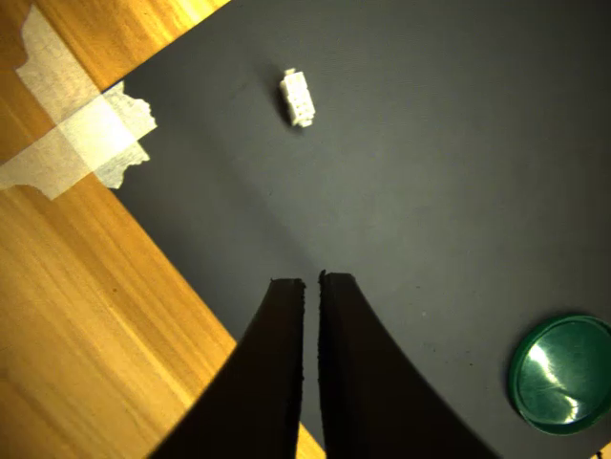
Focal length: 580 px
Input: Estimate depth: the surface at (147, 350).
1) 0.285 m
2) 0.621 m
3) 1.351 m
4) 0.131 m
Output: 1)
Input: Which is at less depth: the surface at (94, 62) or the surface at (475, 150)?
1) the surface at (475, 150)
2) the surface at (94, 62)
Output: 2)
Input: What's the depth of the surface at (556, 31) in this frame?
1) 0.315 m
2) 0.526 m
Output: 1)
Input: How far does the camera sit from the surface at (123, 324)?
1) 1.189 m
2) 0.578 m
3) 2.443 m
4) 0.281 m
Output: 4)
